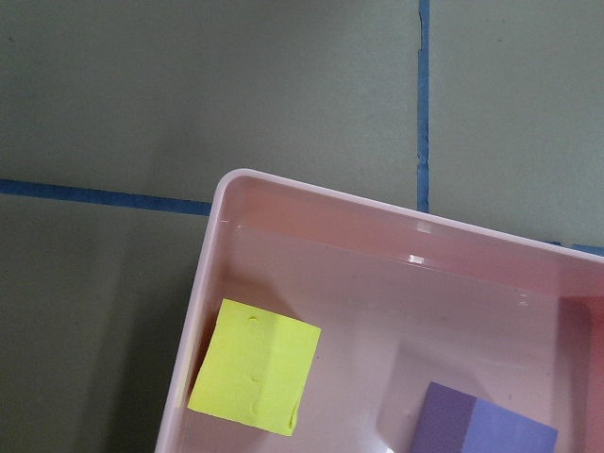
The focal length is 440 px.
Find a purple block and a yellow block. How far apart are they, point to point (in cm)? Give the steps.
Purple block: at (460, 422), depth ≈ 27.6 cm
Yellow block: at (257, 363), depth ≈ 25.0 cm
Difference in the image plane ≈ 13.3 cm
Depth difference = 27.6 − 25.0 = 2.6 cm
Distance = √(difference in the image plane² + depth difference²) = √(13.3² + 2.6²) = 13.6 cm
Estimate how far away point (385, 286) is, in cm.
33.6
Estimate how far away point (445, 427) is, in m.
0.29
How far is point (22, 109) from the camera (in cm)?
31.4
